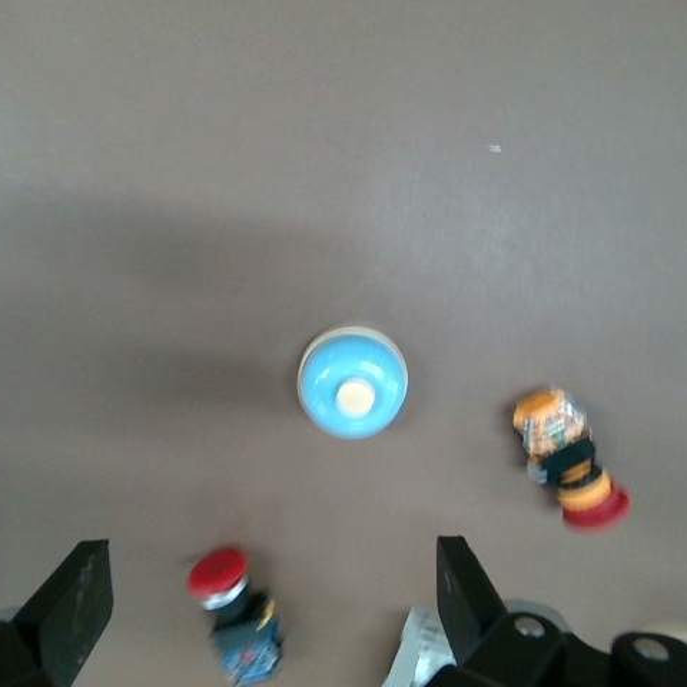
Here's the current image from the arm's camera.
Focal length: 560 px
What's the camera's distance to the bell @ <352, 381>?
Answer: About 29.4 cm
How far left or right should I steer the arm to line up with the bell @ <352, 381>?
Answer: Right by 3.5 cm
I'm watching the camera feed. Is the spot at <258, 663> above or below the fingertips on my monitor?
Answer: Below
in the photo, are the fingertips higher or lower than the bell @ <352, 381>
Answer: Lower
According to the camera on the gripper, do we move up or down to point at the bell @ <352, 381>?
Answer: Up
